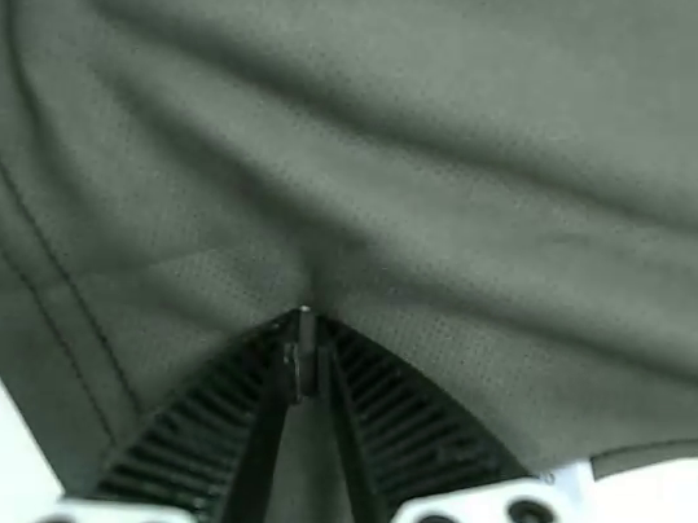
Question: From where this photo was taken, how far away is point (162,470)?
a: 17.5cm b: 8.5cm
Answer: b

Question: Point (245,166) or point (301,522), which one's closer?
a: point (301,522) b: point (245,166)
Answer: b

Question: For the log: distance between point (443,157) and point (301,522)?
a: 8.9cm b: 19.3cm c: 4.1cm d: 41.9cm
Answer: a

